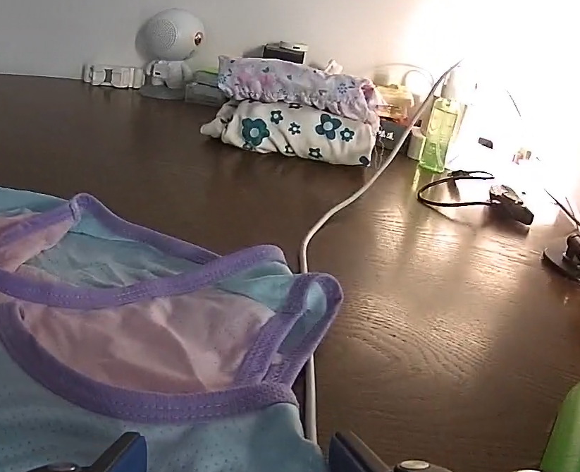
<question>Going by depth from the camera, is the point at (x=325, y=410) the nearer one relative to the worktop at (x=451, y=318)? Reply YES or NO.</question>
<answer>YES</answer>
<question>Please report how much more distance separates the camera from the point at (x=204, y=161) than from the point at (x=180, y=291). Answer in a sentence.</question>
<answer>It's 21.9 cm farther away.</answer>
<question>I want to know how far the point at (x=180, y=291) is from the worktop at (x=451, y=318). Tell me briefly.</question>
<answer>Close to 16.5 cm.</answer>
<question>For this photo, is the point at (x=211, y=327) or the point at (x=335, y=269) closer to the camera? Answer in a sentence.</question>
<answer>The point at (x=211, y=327) is in front.</answer>
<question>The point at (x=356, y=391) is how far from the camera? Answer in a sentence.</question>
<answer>The point at (x=356, y=391) sits about 23.4 cm away.</answer>
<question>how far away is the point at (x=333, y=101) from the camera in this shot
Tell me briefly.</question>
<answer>51.2 cm from the camera.</answer>
